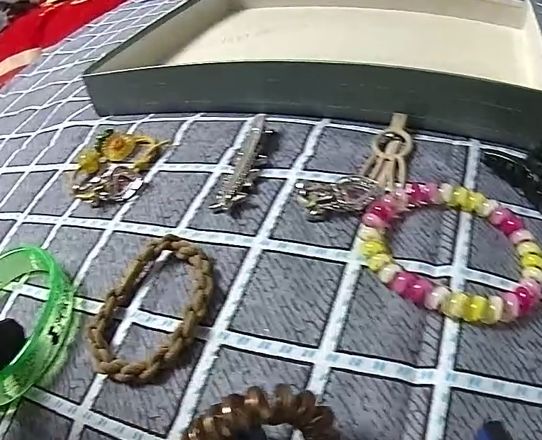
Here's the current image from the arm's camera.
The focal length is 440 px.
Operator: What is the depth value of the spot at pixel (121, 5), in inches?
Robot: 23.4 in
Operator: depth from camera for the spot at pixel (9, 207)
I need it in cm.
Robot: 24.8 cm
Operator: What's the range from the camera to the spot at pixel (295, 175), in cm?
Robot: 20.3 cm
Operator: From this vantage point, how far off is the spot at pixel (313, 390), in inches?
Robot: 5.0 in
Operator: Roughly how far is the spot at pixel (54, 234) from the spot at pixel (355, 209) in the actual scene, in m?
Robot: 0.155 m
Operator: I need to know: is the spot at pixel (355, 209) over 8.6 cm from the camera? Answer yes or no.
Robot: yes
